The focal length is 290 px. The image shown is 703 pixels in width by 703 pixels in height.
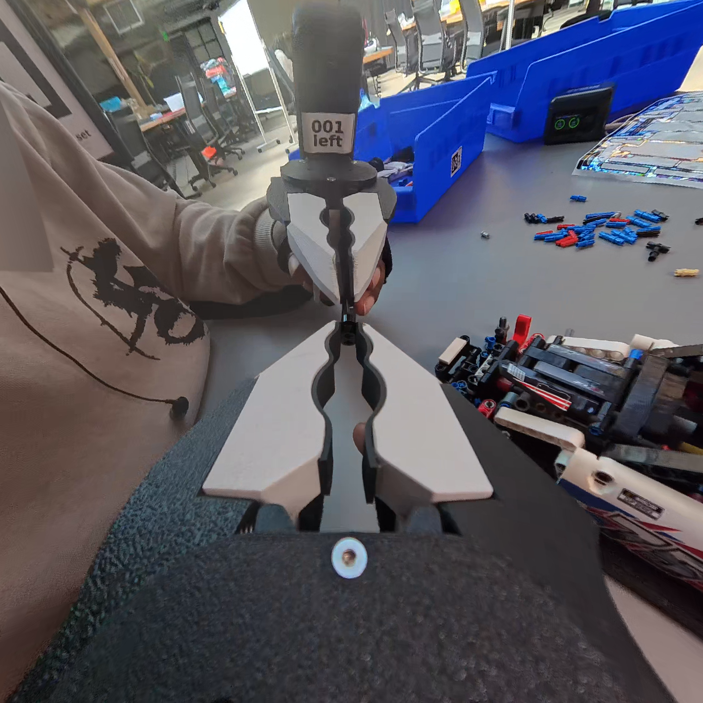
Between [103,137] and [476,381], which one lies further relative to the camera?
[103,137]

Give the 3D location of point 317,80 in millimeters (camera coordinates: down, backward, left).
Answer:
(-178, -194, 23)

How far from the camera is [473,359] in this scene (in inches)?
8.55

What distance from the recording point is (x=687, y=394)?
144 millimetres

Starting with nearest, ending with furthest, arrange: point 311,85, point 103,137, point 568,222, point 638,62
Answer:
point 311,85 < point 568,222 < point 638,62 < point 103,137

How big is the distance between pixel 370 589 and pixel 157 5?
7041 mm

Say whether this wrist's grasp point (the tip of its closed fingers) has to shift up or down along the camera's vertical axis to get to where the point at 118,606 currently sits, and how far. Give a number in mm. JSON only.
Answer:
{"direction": "down", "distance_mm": 55}

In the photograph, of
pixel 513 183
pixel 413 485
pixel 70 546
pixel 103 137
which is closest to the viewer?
pixel 413 485

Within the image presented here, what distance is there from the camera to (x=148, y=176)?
2.866m

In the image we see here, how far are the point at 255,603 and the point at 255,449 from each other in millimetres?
33

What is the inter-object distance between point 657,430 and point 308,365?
0.147 m

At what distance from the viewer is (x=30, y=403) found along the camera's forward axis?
173 millimetres

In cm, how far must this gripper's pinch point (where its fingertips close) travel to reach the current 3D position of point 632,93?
68.3

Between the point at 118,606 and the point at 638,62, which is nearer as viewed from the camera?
the point at 118,606

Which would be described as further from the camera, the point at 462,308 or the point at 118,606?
the point at 462,308

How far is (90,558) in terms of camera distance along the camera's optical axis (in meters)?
0.168

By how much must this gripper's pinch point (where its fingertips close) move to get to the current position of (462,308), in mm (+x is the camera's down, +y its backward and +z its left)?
(-26, -122, -104)

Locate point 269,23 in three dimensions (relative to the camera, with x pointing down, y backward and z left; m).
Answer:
(-4.711, -4.233, 1.180)

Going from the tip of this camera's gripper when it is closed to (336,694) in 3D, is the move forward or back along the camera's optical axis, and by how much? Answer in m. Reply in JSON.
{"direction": "back", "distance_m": 0.116}

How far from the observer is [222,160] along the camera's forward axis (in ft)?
14.811

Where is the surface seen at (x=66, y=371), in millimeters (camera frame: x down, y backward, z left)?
(13, -195, 189)

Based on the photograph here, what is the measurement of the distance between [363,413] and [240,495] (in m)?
0.167

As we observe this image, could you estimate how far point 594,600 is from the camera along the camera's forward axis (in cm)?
4.8

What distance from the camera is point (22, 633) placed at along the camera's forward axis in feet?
0.469

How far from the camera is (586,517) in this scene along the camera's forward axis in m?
0.134

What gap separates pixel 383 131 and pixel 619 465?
0.666 meters

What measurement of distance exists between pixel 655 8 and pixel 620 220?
1.758 ft
